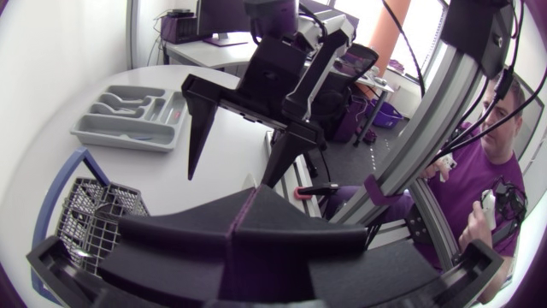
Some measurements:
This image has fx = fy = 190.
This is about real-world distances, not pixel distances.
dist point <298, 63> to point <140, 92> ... 661 mm
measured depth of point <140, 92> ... 588 mm
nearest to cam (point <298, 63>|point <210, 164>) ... point <298, 63>
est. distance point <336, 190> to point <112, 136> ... 568 mm
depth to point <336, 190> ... 407 mm
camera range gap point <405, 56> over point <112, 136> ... 2049 mm
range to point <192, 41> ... 1266 mm
